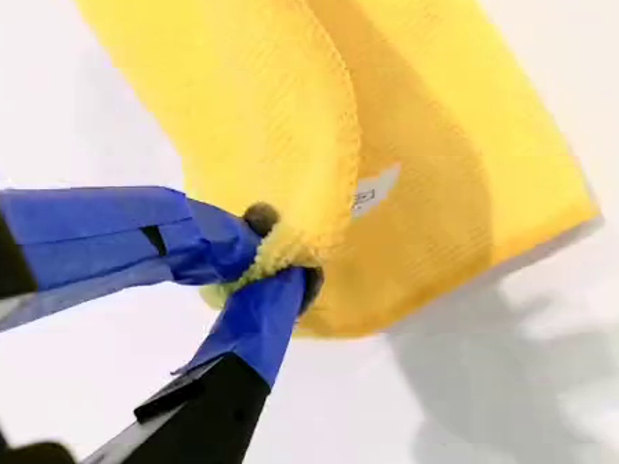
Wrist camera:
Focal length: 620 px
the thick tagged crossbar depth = no thick tagged crossbar in this image
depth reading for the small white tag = 181 millimetres
